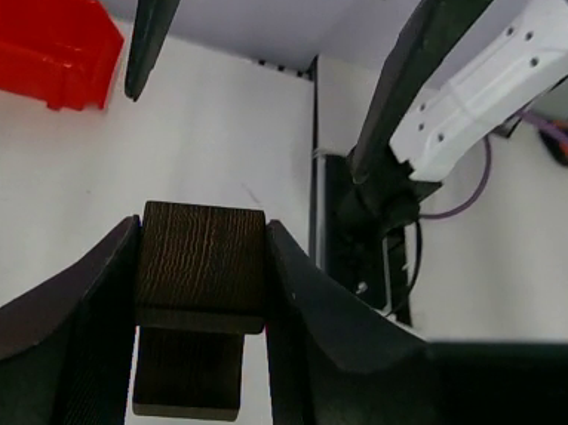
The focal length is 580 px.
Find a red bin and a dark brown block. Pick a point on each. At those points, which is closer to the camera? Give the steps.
Red bin: pixel (8, 51), depth ~ 59.4 cm
Dark brown block: pixel (199, 282), depth ~ 13.0 cm
Compare the depths: 13.0 < 59.4
Answer: dark brown block
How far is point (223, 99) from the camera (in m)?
0.76
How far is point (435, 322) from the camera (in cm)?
65.6
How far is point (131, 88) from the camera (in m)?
0.21
